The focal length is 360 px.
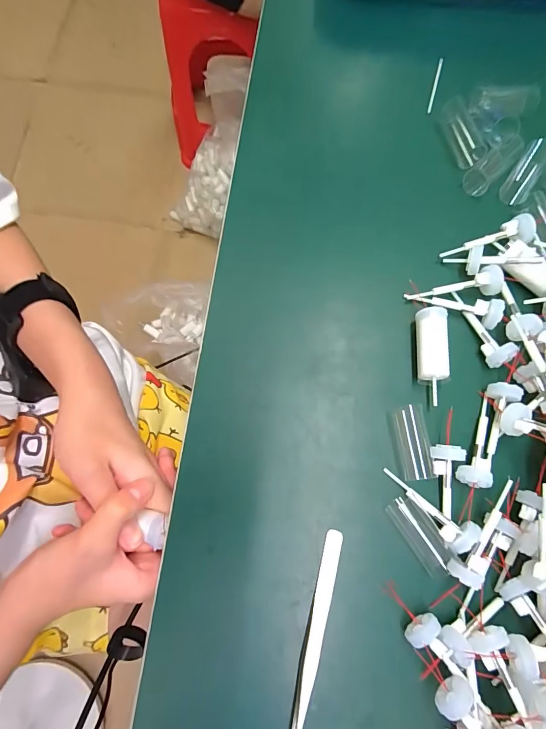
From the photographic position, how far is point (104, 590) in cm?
21.9

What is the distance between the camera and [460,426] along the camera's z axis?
9.58 inches

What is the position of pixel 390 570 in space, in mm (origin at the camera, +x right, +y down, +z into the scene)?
(74, 129, 207)

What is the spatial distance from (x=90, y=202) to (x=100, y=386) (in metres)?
1.221

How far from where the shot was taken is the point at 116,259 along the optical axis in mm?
1194

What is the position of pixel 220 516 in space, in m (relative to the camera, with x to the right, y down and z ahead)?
(-0.034, 0.102, 0.229)

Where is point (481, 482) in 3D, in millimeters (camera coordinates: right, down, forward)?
(133, 76, 215)

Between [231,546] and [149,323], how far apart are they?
2.733 feet

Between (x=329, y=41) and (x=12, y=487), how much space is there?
48.2cm

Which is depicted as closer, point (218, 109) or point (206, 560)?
point (206, 560)

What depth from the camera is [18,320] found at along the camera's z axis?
282 mm

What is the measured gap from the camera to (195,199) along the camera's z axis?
108.9cm

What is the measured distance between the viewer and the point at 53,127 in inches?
54.98

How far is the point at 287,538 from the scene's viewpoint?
0.222m

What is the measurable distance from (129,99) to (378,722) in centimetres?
175.0

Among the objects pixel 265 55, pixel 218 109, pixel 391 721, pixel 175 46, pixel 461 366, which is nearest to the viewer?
pixel 391 721

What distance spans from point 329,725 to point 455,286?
0.297 metres

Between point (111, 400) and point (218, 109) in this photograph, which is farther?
point (218, 109)

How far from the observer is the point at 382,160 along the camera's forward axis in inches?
14.44

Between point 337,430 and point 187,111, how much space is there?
4.025 ft

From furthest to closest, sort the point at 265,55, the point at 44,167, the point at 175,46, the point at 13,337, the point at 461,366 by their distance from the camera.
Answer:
the point at 44,167 > the point at 175,46 > the point at 265,55 > the point at 13,337 > the point at 461,366

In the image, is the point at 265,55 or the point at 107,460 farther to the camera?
the point at 265,55

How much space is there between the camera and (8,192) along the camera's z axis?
0.313 metres
